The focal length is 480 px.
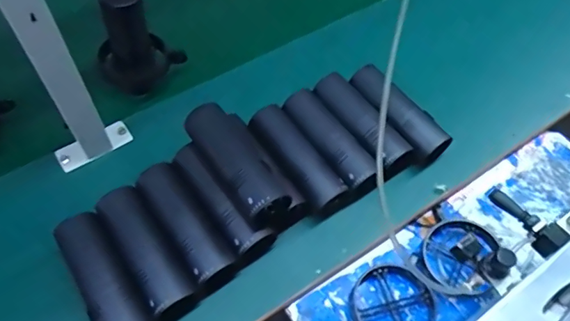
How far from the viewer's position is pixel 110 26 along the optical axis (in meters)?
0.653

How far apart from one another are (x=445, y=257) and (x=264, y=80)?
15.26 inches

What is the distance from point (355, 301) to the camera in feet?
1.902

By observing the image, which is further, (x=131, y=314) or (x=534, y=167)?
(x=534, y=167)

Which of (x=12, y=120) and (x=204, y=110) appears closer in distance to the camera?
(x=204, y=110)

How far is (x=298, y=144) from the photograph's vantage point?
2.086 ft

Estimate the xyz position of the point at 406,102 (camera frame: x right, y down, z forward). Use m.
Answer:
(0.169, -0.080, 0.669)

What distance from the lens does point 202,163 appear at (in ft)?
1.934

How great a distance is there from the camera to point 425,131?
25.59 inches

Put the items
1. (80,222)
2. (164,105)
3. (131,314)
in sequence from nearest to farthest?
(131,314)
(80,222)
(164,105)

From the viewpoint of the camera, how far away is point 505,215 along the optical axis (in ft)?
2.171

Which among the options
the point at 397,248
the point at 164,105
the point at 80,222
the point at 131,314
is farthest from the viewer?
the point at 164,105

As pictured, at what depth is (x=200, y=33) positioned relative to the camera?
0.887m

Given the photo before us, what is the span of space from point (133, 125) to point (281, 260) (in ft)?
0.940

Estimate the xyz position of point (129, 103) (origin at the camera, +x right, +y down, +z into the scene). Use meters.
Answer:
(-0.238, -0.087, 0.727)

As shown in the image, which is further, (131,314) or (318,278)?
(318,278)

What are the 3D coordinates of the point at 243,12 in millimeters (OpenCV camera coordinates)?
(-83, -292, 948)

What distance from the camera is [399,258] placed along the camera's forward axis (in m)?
0.631

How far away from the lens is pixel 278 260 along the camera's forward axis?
597 mm

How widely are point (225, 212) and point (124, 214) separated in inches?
4.80

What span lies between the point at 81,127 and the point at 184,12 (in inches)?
12.46

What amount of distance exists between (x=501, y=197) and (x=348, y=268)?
7.98 inches

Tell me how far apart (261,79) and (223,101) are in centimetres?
7.5
